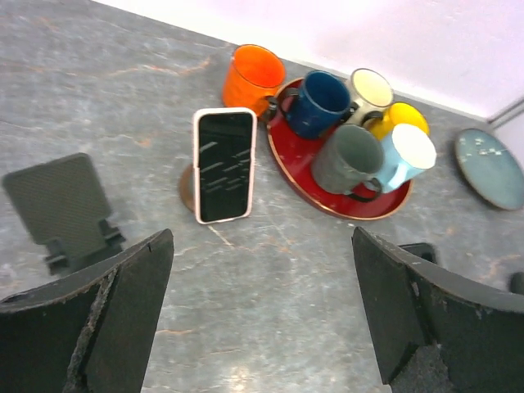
Query: Please say which is farther from the gripper's fingertips: the orange mug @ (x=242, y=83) or the pink-cased phone @ (x=211, y=110).
Result: the orange mug
Query: Is it true that advancing the gripper 6in would make its fingertips overshoot the black phone @ (x=224, y=131)?
Result: no
Query: is the black phone @ (x=224, y=131) on the right or left of the robot hand in this shot?
Result: left
